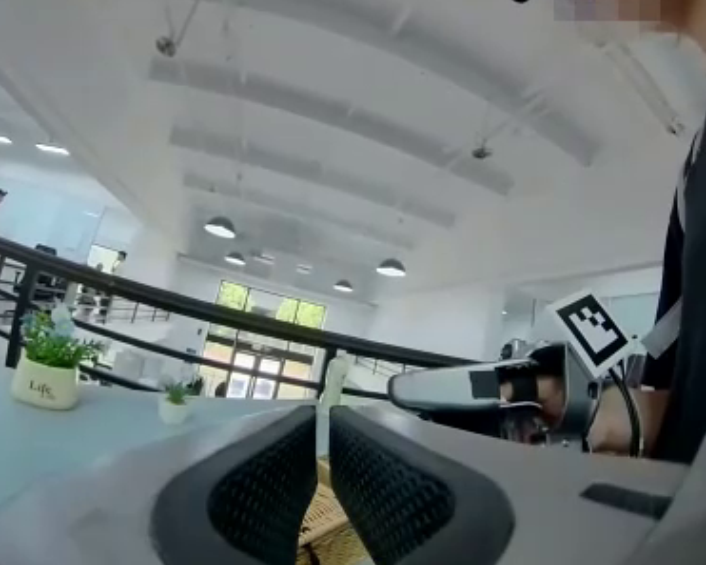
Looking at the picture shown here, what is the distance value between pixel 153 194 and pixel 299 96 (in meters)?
3.22

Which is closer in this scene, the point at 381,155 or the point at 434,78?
the point at 434,78

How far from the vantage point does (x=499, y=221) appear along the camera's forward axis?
16.098 ft

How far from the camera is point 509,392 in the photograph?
18.4 centimetres

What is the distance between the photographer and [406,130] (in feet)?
11.61

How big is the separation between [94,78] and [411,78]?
11.335 ft

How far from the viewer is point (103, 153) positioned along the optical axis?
8.539ft

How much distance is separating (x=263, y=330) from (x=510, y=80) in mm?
3198

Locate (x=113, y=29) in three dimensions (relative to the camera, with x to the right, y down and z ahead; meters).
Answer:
(-2.426, -2.665, 1.749)

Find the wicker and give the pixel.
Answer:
(337, 543)

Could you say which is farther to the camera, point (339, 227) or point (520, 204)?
point (339, 227)

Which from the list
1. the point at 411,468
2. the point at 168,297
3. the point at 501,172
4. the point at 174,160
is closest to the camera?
the point at 411,468

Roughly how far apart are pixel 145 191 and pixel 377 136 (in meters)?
3.90

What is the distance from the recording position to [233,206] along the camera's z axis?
567.0 centimetres

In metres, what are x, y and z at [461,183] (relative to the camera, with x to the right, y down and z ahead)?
(1.735, -1.538, 4.336)

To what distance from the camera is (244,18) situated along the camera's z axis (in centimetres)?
208.6

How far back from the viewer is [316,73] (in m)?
2.82

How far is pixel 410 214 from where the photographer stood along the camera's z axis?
5119 mm
